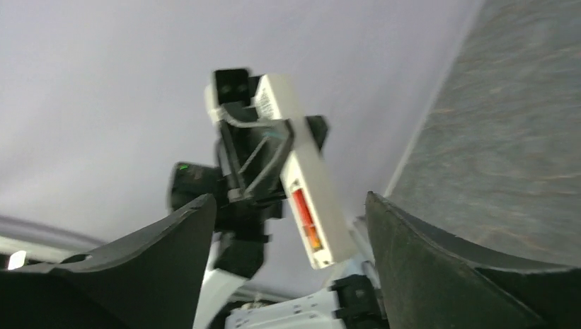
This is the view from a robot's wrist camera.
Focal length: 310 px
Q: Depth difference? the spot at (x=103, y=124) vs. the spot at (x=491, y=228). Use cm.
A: 20.1 centimeters
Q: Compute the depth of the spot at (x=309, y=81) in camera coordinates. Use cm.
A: 69.1 centimeters
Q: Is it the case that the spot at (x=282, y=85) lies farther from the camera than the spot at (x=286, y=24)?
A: No
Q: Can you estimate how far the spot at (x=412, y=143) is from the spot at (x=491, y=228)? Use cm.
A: 29.3 centimeters
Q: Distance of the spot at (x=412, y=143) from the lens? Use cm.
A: 70.4 centimeters
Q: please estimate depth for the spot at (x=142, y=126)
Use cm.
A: 66.5 centimeters
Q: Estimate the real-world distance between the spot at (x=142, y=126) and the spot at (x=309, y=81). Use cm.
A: 38.1 centimeters
